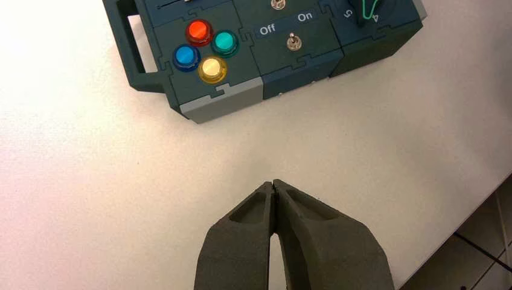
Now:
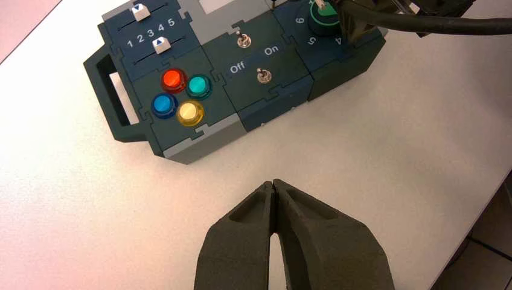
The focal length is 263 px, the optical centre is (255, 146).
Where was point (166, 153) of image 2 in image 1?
[183, 107]
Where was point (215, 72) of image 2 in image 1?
[243, 30]
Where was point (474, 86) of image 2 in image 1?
[493, 87]
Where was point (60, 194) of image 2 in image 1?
[61, 136]
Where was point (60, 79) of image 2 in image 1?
[70, 14]
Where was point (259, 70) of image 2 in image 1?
[291, 35]
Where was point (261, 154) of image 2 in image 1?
[273, 124]
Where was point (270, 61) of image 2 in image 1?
[302, 28]
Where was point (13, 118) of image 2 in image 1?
[15, 49]
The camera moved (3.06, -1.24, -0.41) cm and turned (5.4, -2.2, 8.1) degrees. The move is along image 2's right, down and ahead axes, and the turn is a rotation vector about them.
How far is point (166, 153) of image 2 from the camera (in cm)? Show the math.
Same point in image 1: (183, 107)
Lens distortion: small
With the camera's turn undone = (183, 107) rotated by (-5.4, 2.2, -8.1) degrees = (191, 142)
Shift in x = 191 − 166 = 25 px
Pixels from centre = 191 − 255 = -64 px
Depth = (focal length × move right − pixels from centre × move ahead) ÷ shift = (263 × 3.06 − (-64) × (-0.41)) ÷ 25 = (804.78 − 26.24) ÷ 25 = 778.54 ÷ 25 = 31.1 cm
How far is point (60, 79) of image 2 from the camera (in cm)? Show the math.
Same point in image 1: (70, 14)
Lens distortion: small
With the camera's turn undone = (70, 14) rotated by (-5.4, 2.2, -8.1) degrees = (77, 71)
Shift in x = 77 − 60 = 17 px
Pixels from centre = 77 − 255 = -178 px
Depth = (focal length × move right − pixels from centre × move ahead) ÷ shift = (263 × 3.06 − (-178) × (-0.41)) ÷ 17 = (804.78 − 72.98) ÷ 17 = 731.8 ÷ 17 = 43.0 cm
